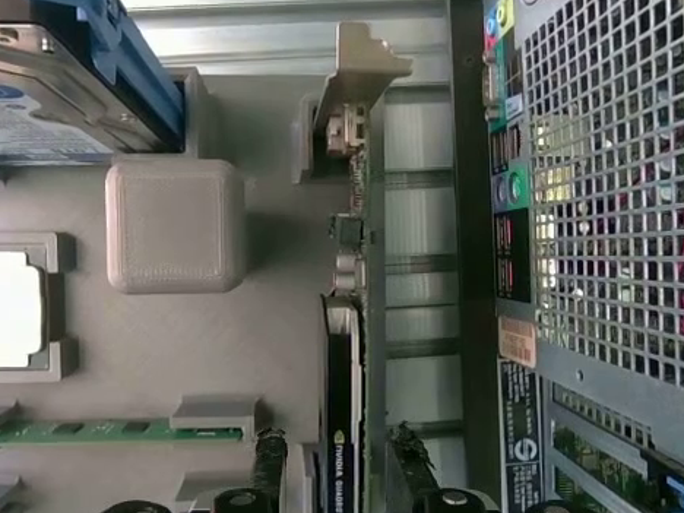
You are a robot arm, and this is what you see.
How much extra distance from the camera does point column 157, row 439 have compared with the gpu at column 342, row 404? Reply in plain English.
Subtracting the depth of the gpu at column 342, row 404 from that of point column 157, row 439 gives 4.2 centimetres.
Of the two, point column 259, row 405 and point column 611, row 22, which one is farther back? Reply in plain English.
Of point column 259, row 405 and point column 611, row 22, the one farther from the camera is point column 259, row 405.
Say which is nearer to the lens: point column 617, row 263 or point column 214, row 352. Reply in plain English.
Checking point column 617, row 263 against point column 214, row 352, the one with less depth is point column 617, row 263.
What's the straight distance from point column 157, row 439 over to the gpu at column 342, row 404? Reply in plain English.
A string stretched from point column 157, row 439 to the gpu at column 342, row 404 would measure 9.1 centimetres.
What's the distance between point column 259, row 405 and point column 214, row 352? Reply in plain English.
Measured point to point, point column 259, row 405 and point column 214, row 352 are 3.2 centimetres apart.
